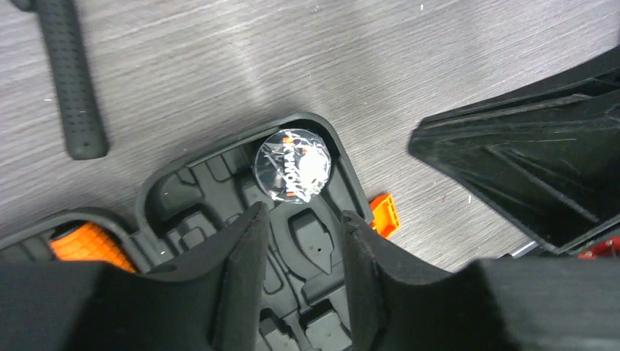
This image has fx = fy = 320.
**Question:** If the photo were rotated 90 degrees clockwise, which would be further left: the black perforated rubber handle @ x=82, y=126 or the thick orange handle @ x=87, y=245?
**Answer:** the thick orange handle

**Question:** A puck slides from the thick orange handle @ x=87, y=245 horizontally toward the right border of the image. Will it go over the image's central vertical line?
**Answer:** yes

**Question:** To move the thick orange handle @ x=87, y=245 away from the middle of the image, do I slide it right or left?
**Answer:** left

